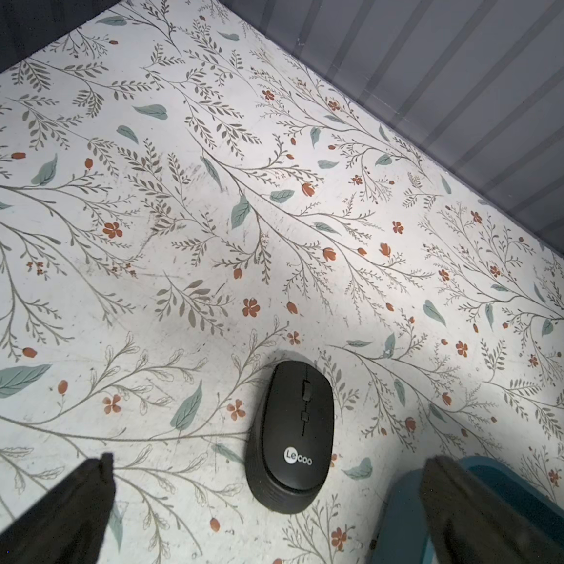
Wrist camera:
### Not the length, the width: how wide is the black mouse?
59 mm.

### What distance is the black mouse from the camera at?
220 mm.

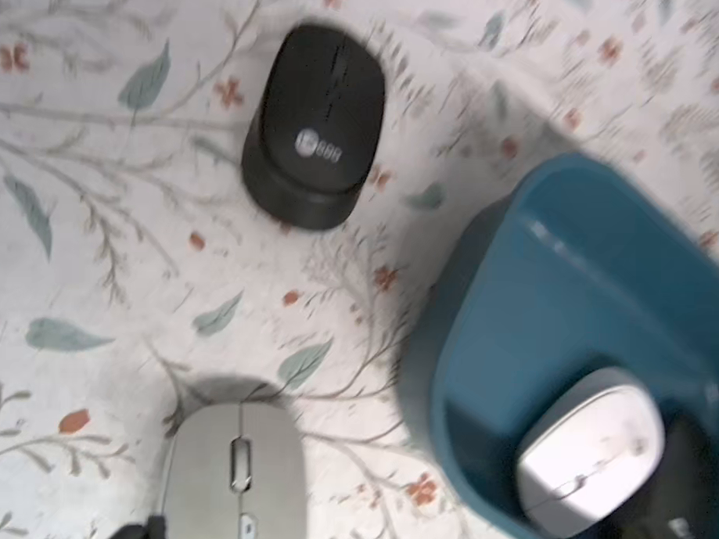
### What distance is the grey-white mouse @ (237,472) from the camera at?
209 mm.

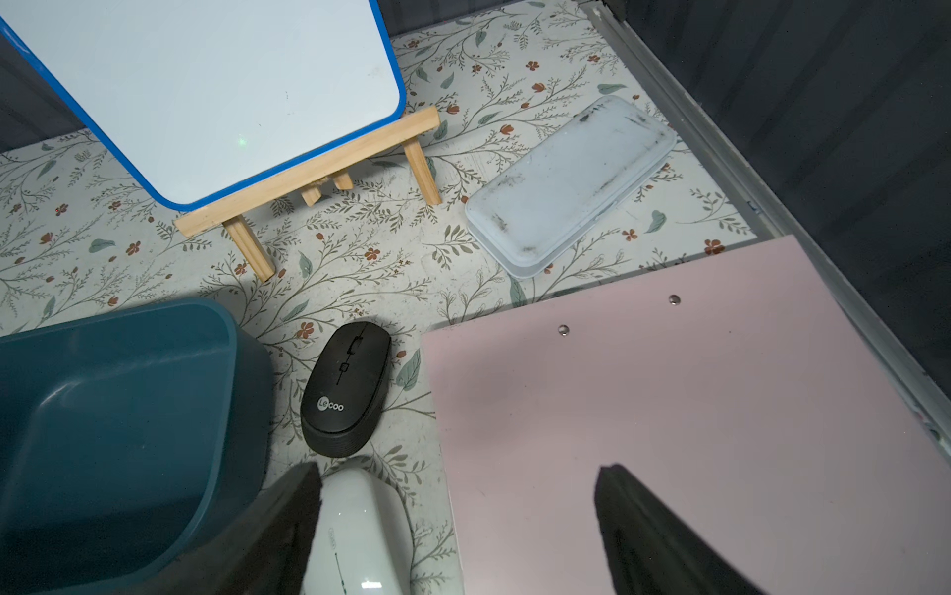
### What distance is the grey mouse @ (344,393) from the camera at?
248 mm.

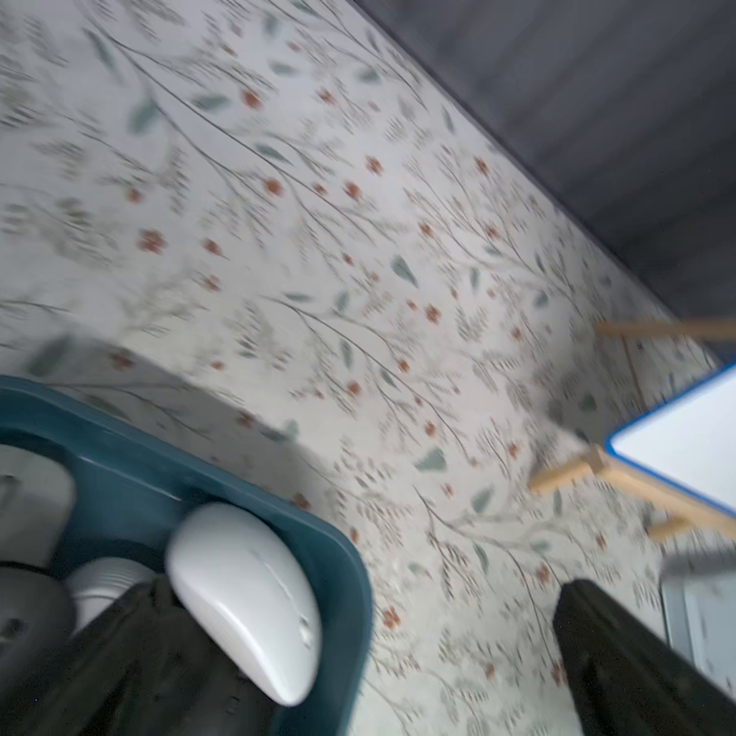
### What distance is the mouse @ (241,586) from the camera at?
209 mm.

